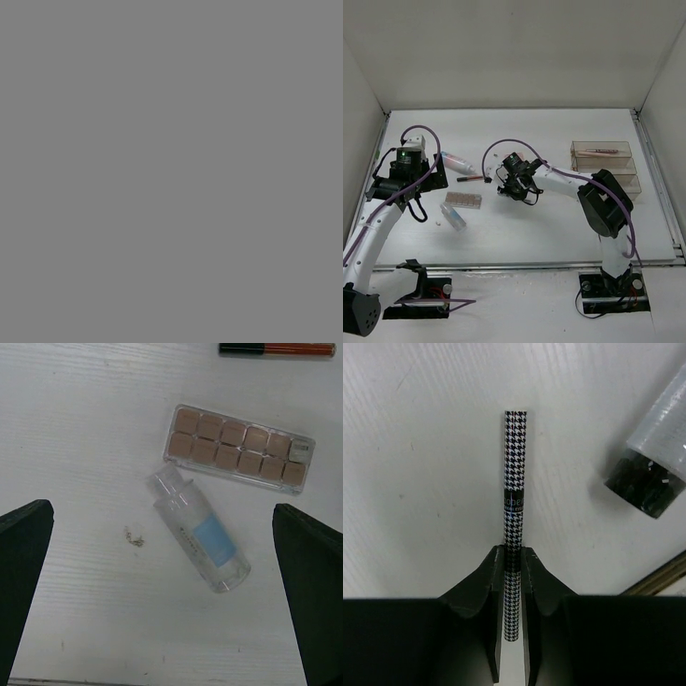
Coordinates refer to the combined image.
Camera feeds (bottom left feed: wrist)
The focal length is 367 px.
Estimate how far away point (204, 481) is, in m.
0.33
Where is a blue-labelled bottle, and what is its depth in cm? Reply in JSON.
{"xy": [198, 529], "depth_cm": 29.1}
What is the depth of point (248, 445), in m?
0.32
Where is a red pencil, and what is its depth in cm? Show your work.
Position in the image: (277, 347)
Opposite edges: (218, 346), (335, 350)
Size in the image = √((335 - 218)² + (350 - 346)²) = 117 px
Actual size ≈ 10.4 cm
Depth = focal length × actual size / size in the image = 367 × 10.4 / 117 = 32.6 cm
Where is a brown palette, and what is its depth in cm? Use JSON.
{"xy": [239, 447], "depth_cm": 31.8}
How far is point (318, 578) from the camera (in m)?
0.10
